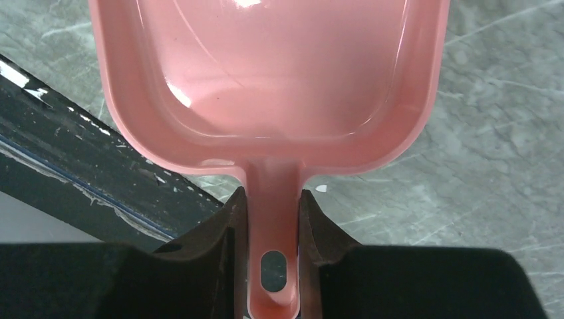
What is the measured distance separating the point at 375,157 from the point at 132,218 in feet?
0.748

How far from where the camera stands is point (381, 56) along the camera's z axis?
13.8cm

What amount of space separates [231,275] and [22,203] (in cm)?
27.4

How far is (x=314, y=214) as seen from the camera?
10.4cm

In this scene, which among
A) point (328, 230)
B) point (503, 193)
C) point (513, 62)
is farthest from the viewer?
point (503, 193)

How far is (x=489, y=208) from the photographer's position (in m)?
0.250

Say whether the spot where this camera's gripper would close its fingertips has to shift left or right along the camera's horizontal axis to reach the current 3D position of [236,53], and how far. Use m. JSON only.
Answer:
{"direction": "left", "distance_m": 0.018}

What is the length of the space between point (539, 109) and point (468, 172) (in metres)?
0.062

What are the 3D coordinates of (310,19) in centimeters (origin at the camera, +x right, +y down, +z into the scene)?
(1.1, -6.4, 13.2)

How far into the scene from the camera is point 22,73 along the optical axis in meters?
0.189

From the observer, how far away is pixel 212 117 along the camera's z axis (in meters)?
0.147

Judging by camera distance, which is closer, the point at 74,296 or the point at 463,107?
the point at 74,296

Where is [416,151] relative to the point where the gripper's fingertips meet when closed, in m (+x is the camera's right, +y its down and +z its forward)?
(0.104, -0.024, 0.069)

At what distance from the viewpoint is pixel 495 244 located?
0.911ft

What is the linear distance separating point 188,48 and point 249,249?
0.318 ft

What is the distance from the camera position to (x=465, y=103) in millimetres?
196

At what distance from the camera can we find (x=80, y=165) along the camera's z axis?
0.229m

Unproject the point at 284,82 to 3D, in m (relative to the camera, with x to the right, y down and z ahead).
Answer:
(-0.001, -0.037, 0.143)

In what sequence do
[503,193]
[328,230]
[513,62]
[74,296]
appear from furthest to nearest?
[503,193], [513,62], [328,230], [74,296]

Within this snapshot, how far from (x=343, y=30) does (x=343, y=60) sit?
0.044ft

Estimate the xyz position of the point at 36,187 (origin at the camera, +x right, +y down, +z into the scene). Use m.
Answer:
(-0.210, 0.024, 0.239)

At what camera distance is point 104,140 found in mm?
217

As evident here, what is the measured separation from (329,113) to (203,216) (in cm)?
16.7

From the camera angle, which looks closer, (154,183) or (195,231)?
(195,231)

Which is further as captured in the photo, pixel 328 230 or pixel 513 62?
pixel 513 62

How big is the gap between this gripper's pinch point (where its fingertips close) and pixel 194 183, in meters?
0.116

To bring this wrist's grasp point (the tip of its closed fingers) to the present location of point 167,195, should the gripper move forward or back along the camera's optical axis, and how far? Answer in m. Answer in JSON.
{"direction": "forward", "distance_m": 0.098}
